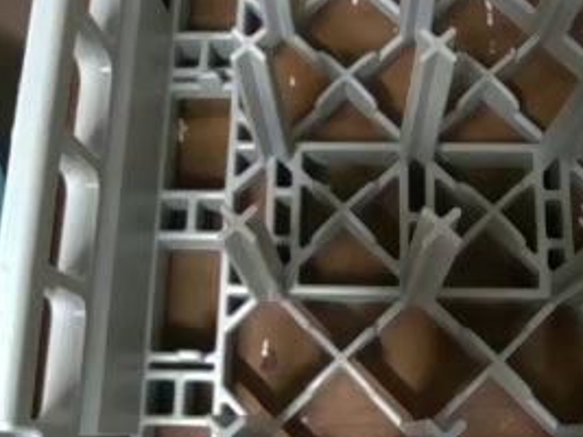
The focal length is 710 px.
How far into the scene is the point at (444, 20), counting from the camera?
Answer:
296 millimeters
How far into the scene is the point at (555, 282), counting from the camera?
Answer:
243 millimeters
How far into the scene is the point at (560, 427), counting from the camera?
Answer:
231 millimeters
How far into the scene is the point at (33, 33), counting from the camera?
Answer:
196 millimeters
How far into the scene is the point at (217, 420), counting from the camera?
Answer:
241 millimeters
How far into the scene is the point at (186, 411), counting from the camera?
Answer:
249 millimeters
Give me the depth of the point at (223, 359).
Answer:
250 millimeters
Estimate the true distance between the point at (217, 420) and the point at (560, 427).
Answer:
116 millimeters
